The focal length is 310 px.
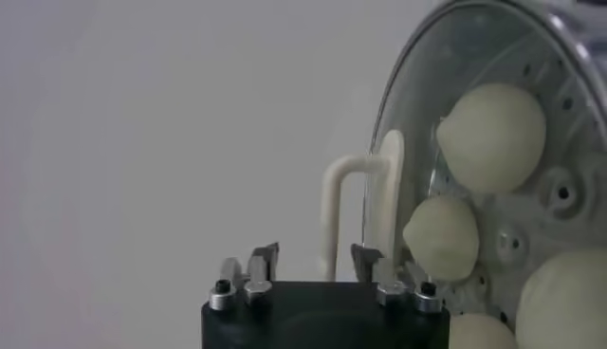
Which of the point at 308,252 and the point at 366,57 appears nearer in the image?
the point at 366,57

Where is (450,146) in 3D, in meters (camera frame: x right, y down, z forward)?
(0.110, -0.022, 0.235)

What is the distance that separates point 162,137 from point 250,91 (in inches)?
6.80

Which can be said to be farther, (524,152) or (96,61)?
(96,61)

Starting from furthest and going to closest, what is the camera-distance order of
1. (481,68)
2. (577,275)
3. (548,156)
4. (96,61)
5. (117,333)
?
(117,333), (96,61), (481,68), (548,156), (577,275)

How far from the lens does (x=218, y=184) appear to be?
559 millimetres

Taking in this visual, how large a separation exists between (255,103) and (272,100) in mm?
30

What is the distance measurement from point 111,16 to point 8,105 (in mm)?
229

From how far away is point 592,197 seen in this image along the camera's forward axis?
0.16m

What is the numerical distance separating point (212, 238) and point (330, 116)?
1.013 ft

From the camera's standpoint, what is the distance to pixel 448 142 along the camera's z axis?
9.30 inches

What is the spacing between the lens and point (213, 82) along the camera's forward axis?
0.53 metres

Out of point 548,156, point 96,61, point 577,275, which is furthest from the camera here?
point 96,61

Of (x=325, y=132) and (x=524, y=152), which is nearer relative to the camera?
(x=524, y=152)

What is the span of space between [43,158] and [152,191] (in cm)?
18.9

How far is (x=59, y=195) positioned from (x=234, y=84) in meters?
0.36

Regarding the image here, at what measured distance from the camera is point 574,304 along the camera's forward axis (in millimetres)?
133

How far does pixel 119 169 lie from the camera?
542 millimetres

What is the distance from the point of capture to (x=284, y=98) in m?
0.54

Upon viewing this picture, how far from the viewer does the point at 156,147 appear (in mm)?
542

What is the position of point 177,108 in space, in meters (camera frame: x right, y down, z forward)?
(-0.219, -0.116, 0.536)

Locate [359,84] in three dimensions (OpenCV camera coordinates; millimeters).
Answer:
(96, -159, 545)

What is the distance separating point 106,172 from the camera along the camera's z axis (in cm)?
54.1
